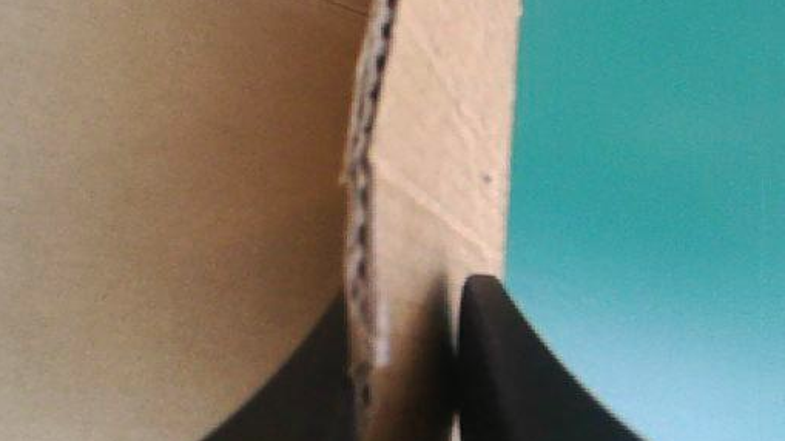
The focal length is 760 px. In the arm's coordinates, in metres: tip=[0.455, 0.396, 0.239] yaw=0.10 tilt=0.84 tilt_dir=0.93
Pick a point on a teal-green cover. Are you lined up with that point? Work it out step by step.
Teal-green cover: pixel (663, 230)
Spot straight below the gripper: (133, 310)
Offset right in the image ≈ 0.237 m
Offset up in the image ≈ 0.041 m
Image right, in the arm's axes = (cos(yaw), sin(yaw)) = (cos(0.10), sin(0.10)) = (0.995, 0.100)
Image up, in the arm's axes = (-sin(yaw), cos(yaw)) = (-0.100, 0.995)
Move = offset right × image right + offset up × image up = 0.237 × (0.995, 0.100) + 0.041 × (-0.100, 0.995) = (0.232, 0.064) m
Goal = tip + move = (0.455, 0.396) + (0.232, 0.064) = (0.687, 0.460) m
Distance to move = √(0.232² + 0.064²) = 0.241 m
Lined up (within 0.02 m)? 0.241 ≥ 0.02, so no
